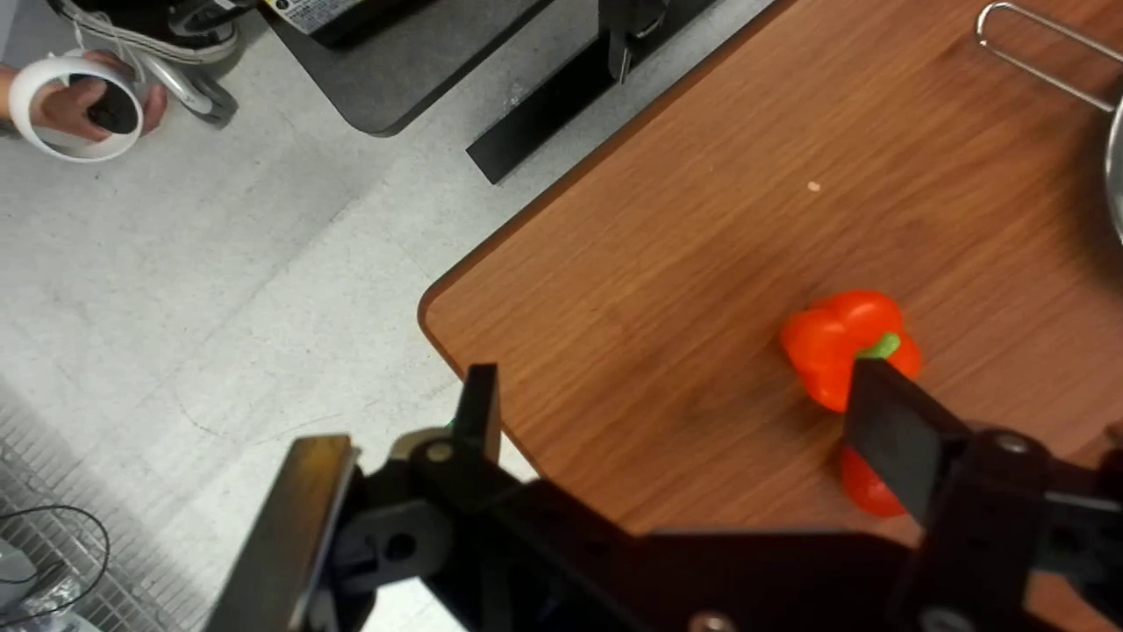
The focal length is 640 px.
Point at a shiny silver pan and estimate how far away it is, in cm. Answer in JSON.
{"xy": [1090, 42], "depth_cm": 26.8}
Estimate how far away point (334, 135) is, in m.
1.019
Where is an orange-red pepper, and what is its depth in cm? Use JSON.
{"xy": [847, 327], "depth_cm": 24.7}
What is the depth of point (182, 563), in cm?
111.2
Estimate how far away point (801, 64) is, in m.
0.294
